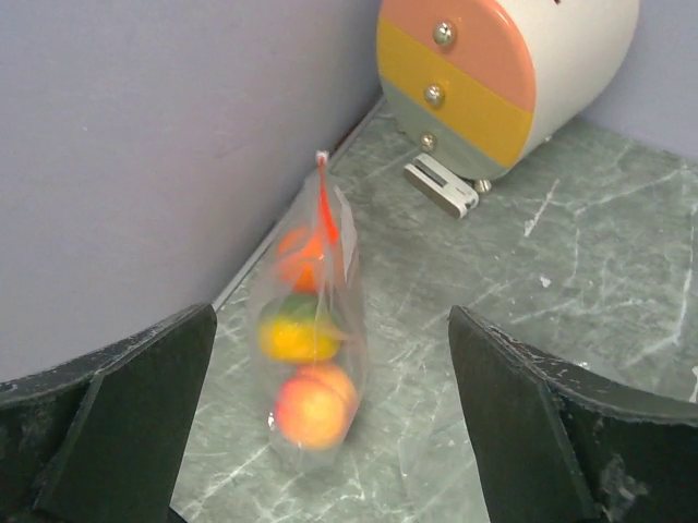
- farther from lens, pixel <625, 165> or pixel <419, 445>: pixel <625, 165>
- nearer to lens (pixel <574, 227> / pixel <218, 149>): pixel <218, 149>
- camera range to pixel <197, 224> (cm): 48
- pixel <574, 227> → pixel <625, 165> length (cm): 13
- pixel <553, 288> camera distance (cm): 51
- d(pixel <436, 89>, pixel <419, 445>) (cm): 39
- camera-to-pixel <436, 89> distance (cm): 47
